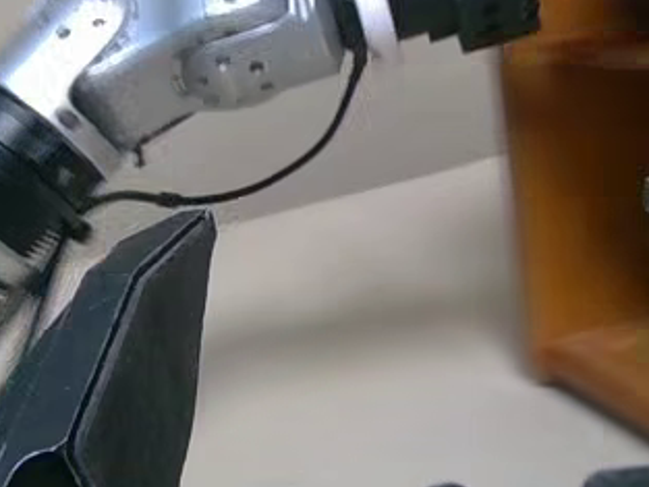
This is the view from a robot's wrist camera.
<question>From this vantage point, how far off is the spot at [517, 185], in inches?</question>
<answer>13.8 inches.</answer>
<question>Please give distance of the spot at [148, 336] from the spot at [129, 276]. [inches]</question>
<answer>0.3 inches.</answer>
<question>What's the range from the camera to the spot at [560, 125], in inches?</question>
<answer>13.7 inches.</answer>
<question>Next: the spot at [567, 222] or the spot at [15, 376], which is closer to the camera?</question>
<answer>The spot at [15, 376].</answer>
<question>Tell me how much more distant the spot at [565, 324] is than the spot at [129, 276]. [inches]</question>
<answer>11.3 inches.</answer>
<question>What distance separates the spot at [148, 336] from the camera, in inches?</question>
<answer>3.4 inches.</answer>
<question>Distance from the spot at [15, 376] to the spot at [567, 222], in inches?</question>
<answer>12.5 inches.</answer>
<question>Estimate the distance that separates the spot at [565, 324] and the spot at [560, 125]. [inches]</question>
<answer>3.6 inches.</answer>
